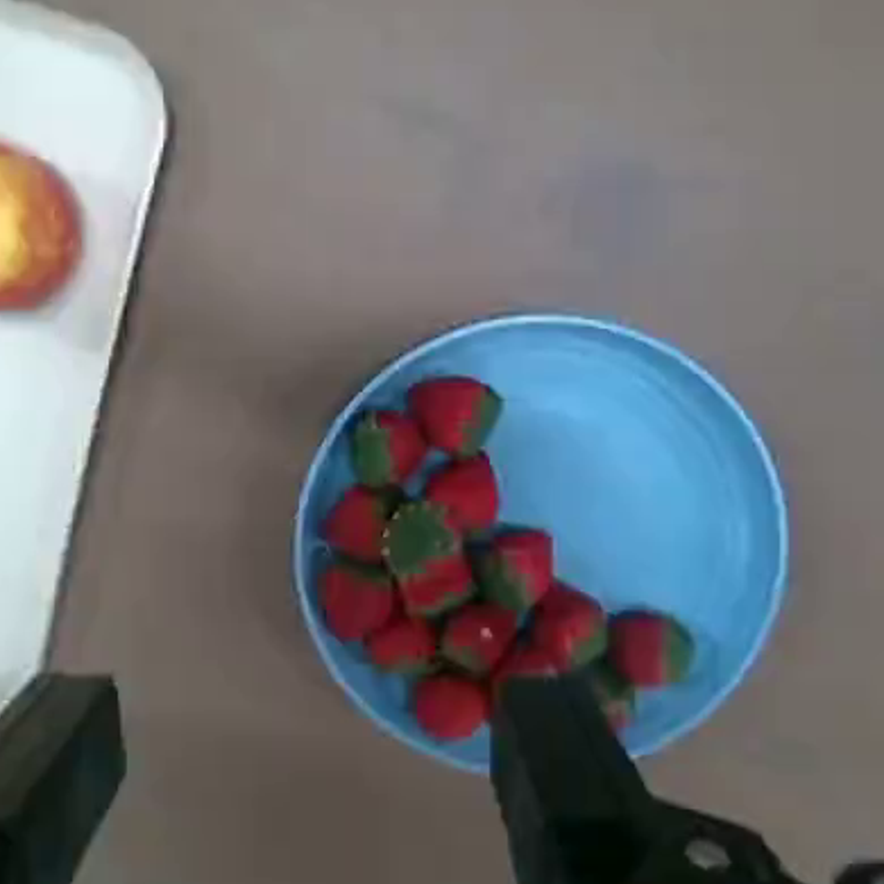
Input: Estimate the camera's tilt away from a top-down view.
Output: 13 degrees
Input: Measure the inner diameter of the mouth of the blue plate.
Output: 0.191 m
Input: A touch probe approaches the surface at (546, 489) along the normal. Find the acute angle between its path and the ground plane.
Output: 89 degrees
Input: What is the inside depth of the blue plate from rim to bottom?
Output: 0.025 m
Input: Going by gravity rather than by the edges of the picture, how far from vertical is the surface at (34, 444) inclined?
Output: 90 degrees
